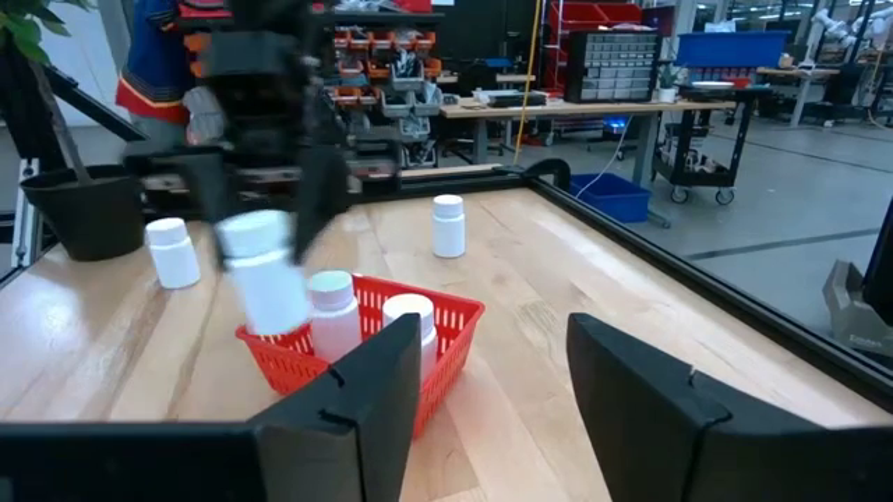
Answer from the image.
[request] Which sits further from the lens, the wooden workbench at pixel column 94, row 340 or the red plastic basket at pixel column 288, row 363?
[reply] The wooden workbench.
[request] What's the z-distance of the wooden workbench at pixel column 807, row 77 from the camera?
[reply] 4.42 m.
